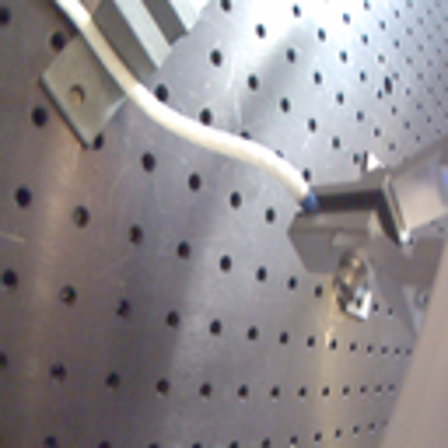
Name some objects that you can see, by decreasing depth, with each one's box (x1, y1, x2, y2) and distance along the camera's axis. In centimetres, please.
- white cable: [56, 0, 308, 203]; 14.0 cm
- gray metal block: [42, 35, 126, 144]; 13.4 cm
- metal mounting bracket: [42, 0, 200, 144]; 12.3 cm

